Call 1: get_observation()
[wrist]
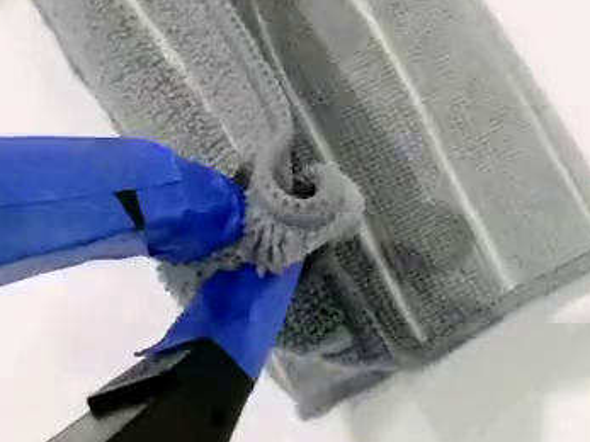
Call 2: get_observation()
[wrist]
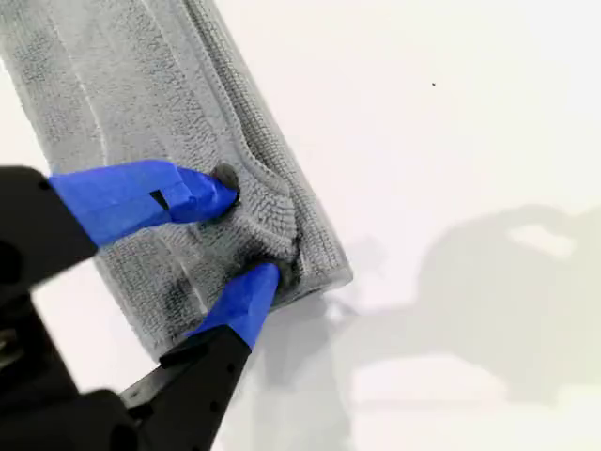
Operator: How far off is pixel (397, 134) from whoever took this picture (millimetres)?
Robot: It's roughly 134 millimeters from the lens.
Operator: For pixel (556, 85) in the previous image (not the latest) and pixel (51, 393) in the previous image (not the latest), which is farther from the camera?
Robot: Pixel (51, 393) in the previous image (not the latest) sits farther back.
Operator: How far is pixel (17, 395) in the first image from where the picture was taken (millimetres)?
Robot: It's about 310 millimeters away.
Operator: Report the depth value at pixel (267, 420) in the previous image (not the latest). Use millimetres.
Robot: I'd estimate 271 millimeters.
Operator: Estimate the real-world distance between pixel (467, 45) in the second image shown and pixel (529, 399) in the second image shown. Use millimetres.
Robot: About 107 millimeters, straight-line.
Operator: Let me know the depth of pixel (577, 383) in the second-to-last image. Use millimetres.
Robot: Roughly 214 millimeters.
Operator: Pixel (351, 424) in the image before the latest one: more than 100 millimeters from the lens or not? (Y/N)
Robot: Y.
